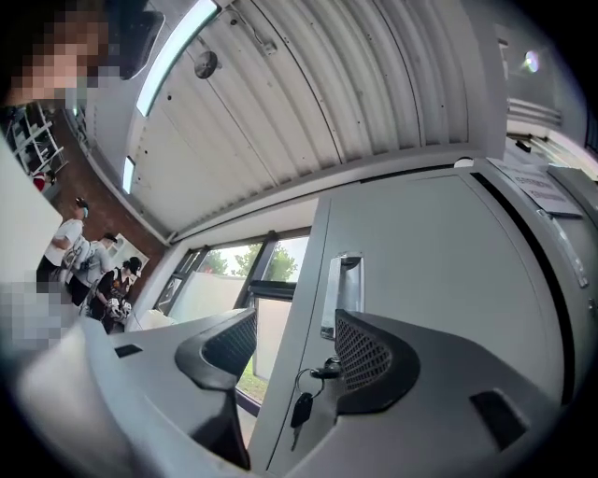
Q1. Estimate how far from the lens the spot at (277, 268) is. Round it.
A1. 1.35m

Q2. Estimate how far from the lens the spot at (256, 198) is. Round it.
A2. 1.56m

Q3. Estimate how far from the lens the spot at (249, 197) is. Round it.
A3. 1.72m

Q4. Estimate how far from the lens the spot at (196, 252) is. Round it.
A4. 2.68m

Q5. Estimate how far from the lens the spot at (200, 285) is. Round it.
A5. 1.78m

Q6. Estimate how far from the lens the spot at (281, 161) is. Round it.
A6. 1.30m

